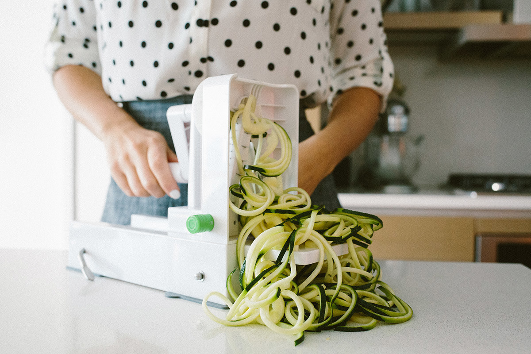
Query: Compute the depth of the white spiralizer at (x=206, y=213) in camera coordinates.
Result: 68.6 cm.
